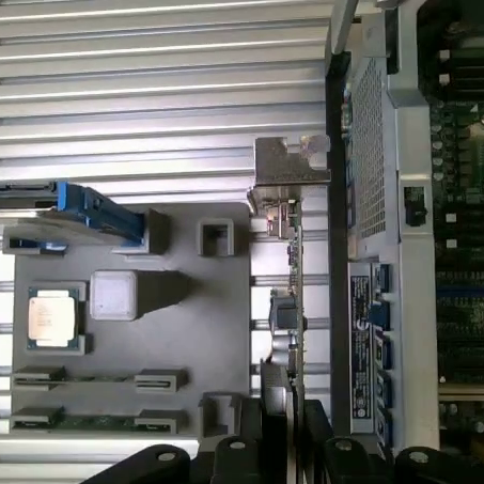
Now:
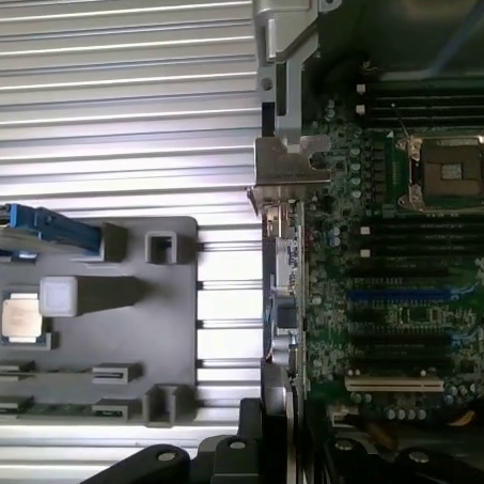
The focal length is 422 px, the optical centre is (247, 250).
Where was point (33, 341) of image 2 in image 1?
[64, 345]
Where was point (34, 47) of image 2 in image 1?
[59, 10]
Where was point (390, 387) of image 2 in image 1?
[477, 396]
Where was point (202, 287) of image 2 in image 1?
[255, 283]
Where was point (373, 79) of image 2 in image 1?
[455, 45]
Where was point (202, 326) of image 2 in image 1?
[255, 327]
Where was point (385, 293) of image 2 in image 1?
[470, 289]
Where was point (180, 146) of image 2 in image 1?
[228, 123]
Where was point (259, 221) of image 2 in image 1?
[320, 208]
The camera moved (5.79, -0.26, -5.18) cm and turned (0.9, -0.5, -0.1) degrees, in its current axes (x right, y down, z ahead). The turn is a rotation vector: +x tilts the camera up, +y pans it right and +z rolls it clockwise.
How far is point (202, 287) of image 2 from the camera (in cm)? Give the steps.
In image 1: (255, 283)
Lens distortion: small
Corrected for the turn = (255, 283) rotated by (-0.9, 0.5, 0.1) degrees = (259, 290)
Disparity in x = 259 − 202 = 57 px
Pixels from centre = 259 − 247 = 12 px
Depth = (focal length × move right − pixels from centre × move ahead) / disparity = (422 × 5.79 − 12 × (-5.18)) / 57 = (2443.38 − (-62.16)) / 57 = 2505.54 / 57 = 44.0 cm
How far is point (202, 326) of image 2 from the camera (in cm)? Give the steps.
In image 1: (255, 327)
Lens distortion: small
Corrected for the turn = (255, 327) rotated by (-0.9, 0.5, 0.1) degrees = (259, 334)
Disparity in x = 259 − 202 = 57 px
Pixels from centre = 259 − 247 = 12 px
Depth = (focal length × move right − pixels from centre × move ahead) / disparity = (422 × 5.79 − 12 × (-5.18)) / 57 = (2443.38 − (-62.16)) / 57 = 2505.54 / 57 = 44.0 cm
